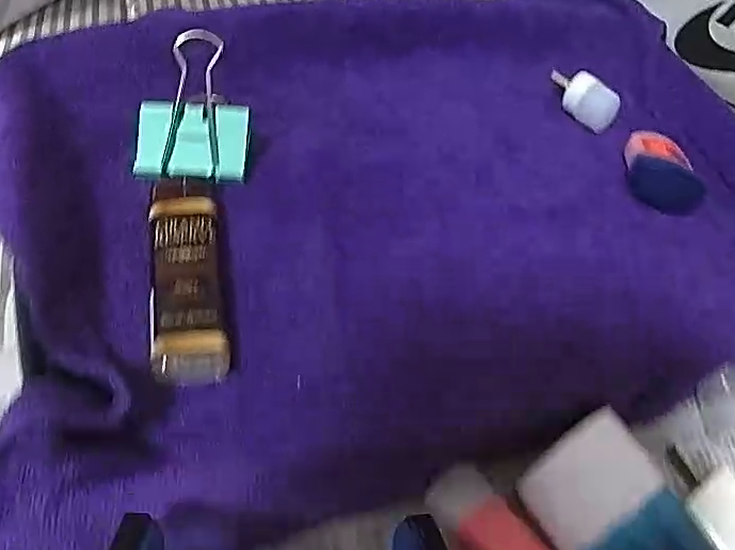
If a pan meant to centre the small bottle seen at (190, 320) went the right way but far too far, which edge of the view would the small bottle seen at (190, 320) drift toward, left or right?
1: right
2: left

1

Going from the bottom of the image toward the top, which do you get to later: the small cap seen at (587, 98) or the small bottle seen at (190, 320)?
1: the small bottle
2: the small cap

2

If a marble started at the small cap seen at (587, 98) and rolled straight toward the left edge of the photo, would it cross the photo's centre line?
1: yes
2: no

1

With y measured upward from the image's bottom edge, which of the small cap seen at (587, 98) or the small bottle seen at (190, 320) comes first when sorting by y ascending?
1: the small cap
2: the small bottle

2

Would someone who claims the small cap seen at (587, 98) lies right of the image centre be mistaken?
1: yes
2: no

2

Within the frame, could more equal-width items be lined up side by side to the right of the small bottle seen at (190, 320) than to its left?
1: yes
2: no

1

